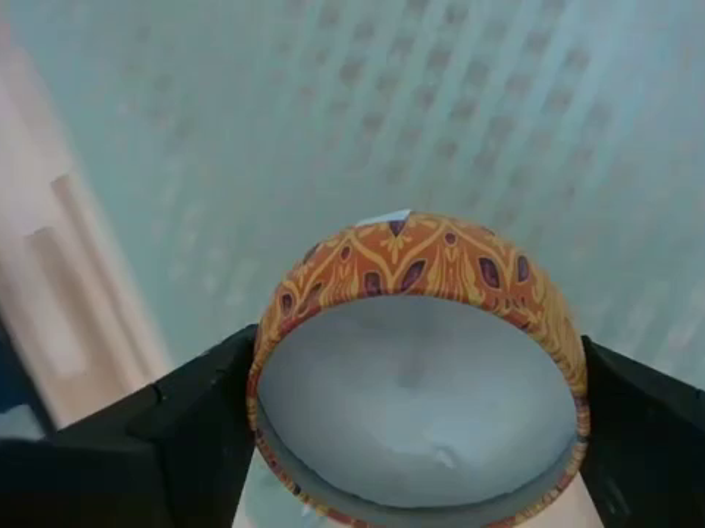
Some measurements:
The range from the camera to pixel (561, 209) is 27.0 cm.
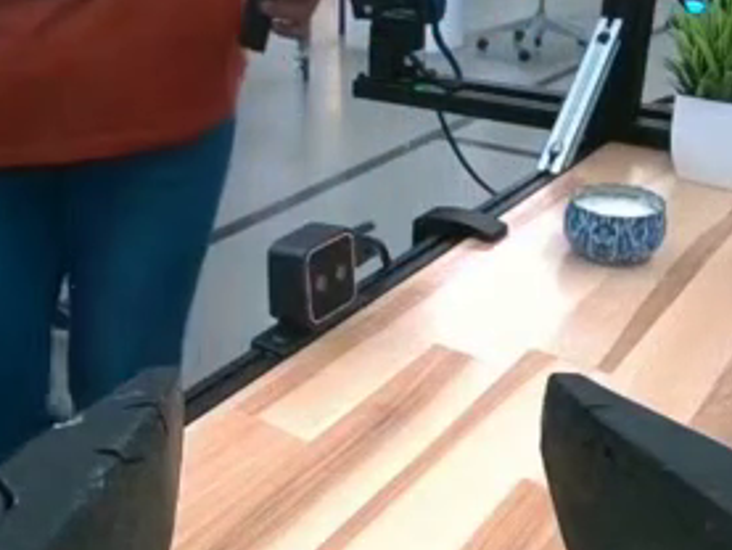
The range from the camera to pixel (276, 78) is 465.8 cm.
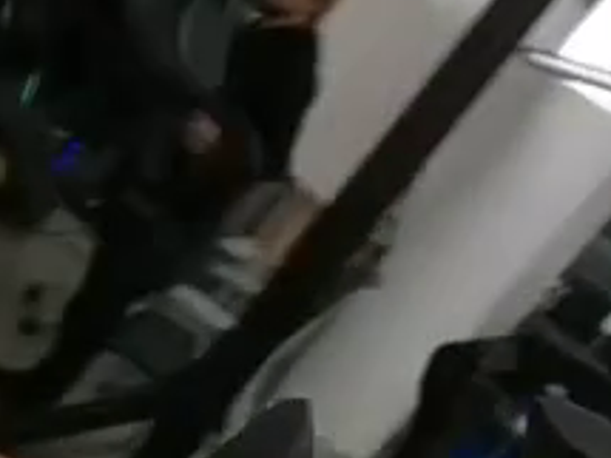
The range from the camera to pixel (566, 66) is 331.5 cm.
